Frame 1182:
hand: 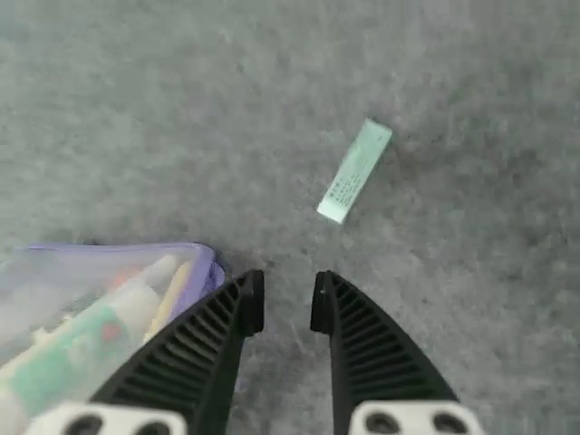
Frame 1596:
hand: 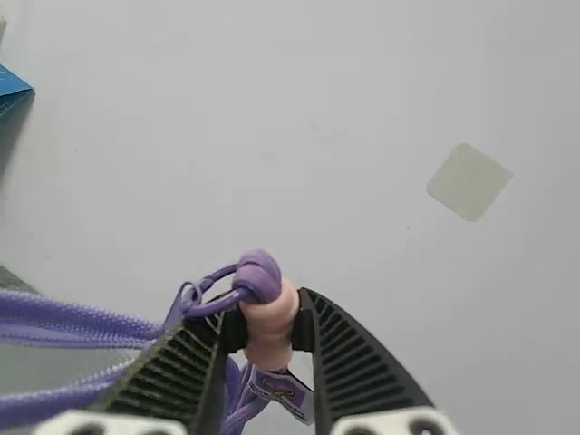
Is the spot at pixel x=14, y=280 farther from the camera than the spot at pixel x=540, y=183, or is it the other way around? The spot at pixel x=14, y=280.
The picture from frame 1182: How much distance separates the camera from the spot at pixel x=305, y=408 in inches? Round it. Roughly 9 inches.
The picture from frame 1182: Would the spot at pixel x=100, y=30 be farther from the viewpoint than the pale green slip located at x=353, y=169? Yes.
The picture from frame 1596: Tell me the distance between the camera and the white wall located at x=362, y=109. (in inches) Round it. Roughly 17 inches.
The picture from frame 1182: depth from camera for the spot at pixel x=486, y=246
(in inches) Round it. Roughly 9 inches.
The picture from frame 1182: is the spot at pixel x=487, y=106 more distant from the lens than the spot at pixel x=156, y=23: No.
